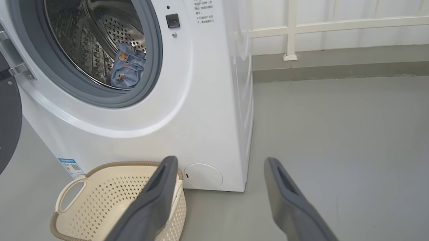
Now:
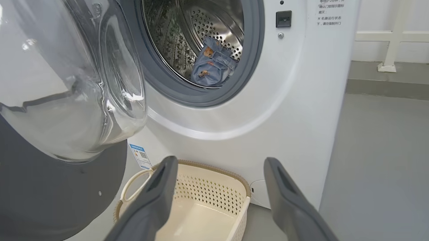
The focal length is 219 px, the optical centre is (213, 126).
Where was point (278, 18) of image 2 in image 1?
[169, 20]
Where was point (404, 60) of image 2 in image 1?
[304, 49]
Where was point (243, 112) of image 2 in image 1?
[160, 106]
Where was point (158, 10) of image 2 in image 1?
[67, 22]
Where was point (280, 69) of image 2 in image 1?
[180, 63]
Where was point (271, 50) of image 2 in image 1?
[170, 49]
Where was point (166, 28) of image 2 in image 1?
[79, 38]
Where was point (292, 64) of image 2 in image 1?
[189, 58]
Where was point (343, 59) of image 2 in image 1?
[224, 50]
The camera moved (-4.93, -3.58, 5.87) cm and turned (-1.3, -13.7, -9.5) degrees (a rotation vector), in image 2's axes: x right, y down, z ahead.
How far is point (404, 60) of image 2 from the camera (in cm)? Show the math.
Match in image 1: (304, 49)
Lens distortion: too large to triangulate
Estimated depth ~ 97.7 cm
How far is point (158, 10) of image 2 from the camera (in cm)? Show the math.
Match in image 1: (67, 22)
Lens distortion: small
Corrected for the turn = (67, 22) rotated by (1.3, 13.7, 9.5) degrees = (149, 11)
Disparity in x = 149 - 158 = -9 px, too small to triangulate
Estimated depth ~ 60.9 cm
